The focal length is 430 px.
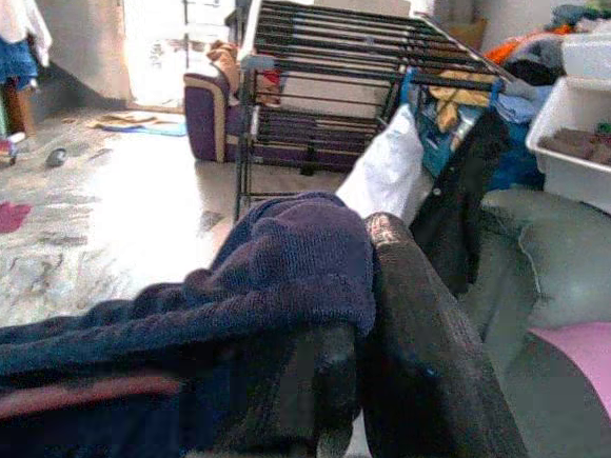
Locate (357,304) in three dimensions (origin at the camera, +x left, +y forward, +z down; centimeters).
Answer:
(-0.7, 6.0, 1.1)

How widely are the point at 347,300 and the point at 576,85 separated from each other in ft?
4.074

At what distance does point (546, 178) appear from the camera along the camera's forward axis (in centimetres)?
110.8

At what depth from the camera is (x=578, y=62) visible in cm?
100.3

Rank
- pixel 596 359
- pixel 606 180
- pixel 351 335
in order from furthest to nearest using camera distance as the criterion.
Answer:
pixel 606 180
pixel 596 359
pixel 351 335

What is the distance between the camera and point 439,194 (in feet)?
2.809

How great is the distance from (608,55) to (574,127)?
19.9 cm

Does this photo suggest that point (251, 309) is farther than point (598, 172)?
No

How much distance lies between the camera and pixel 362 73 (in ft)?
2.706

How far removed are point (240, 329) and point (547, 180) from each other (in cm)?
122.8

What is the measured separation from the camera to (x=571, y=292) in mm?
790

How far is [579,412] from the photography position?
0.666 m

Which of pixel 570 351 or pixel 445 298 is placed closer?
pixel 445 298

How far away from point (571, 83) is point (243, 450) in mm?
1246

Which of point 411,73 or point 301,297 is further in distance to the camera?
point 411,73

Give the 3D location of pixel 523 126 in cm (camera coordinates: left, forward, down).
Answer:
(-58.7, 112.9, -27.6)

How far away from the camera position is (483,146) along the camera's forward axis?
804mm

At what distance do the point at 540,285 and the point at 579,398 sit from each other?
0.705 feet

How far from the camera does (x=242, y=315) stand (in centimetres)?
6.6

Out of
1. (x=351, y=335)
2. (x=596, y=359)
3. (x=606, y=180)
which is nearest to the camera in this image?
(x=351, y=335)

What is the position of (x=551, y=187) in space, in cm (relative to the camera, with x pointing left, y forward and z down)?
(-64.3, 109.5, -10.8)

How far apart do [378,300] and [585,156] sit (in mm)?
1137

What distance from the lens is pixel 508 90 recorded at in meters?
0.791
